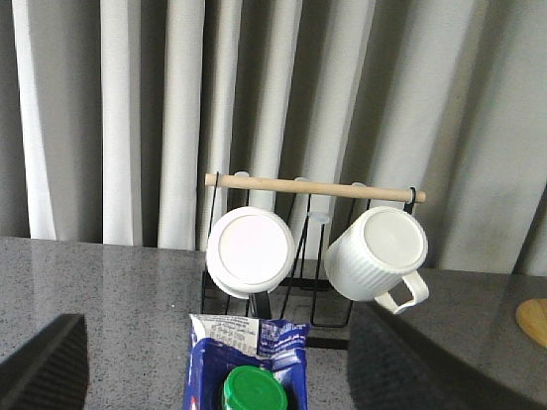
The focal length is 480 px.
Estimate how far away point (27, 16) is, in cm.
59.1
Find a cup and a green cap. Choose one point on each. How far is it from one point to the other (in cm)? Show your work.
Cup: pixel (381, 252), depth ≈ 48.5 cm
Green cap: pixel (255, 398), depth ≈ 22.1 cm
Gap across the image ≈ 14.6 cm
Depth gap = 48.5 − 22.1 = 26.4 cm
Total distance = √(gap across the image² + depth gap²) = √(14.6² + 26.4²) = 30.2 cm
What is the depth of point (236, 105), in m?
0.658
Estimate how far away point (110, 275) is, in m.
0.654
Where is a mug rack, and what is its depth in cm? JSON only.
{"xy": [257, 306], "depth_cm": 48.0}
